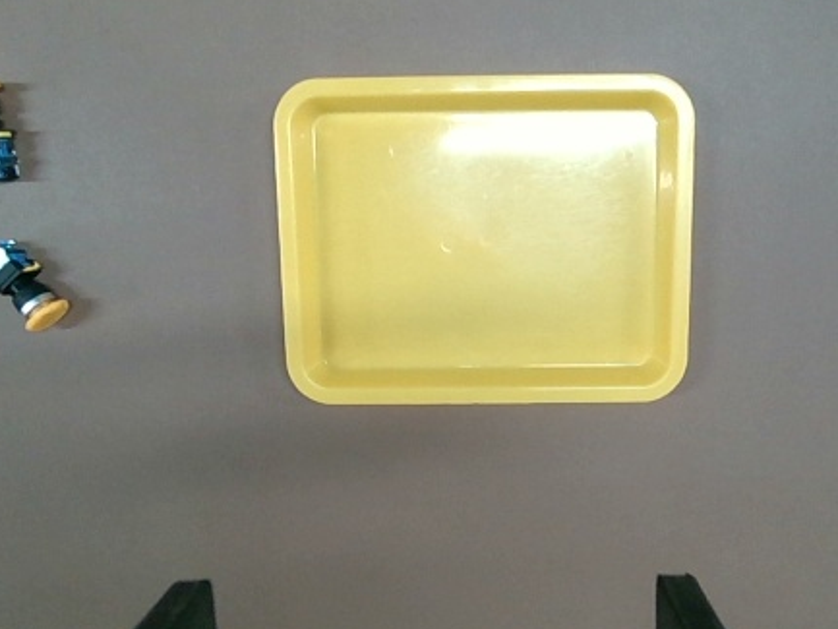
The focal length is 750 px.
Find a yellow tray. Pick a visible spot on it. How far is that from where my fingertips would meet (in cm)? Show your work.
Where the fingertips would meet: pixel (436, 591), depth: about 16.4 cm
Yellow tray: pixel (488, 229), depth: about 62.8 cm
Ahead = object depth - fingertip depth = 62.8 - 16.4 = 46.4 cm
Right of the fingertips: about 1.3 cm
Down from the fingertips: about -13.4 cm
Straight-line distance = sqrt(ahead^2 + right^2 + down^2) = sqrt(46.4^2 + 1.3^2 + (-13.4)^2) = 48.3 cm
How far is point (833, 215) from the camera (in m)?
0.619
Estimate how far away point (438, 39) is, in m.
0.604
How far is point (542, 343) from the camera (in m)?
0.643
